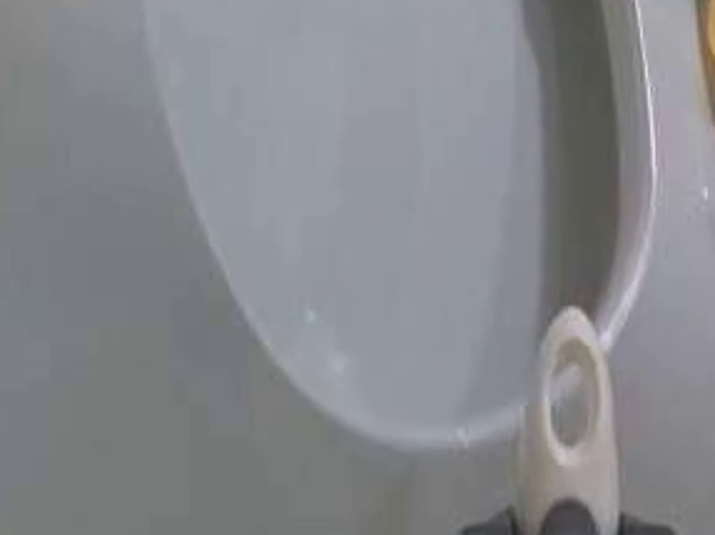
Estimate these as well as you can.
depth to the spot at pixel (23, 33) (cm): 19.0
depth to the raised lid near (355, 113) (cm): 32.5
depth to the spot at pixel (432, 13) (cm): 36.2
depth to the spot at pixel (462, 469) (cm): 24.9
depth to the spot at pixel (143, 38) (cm): 20.2
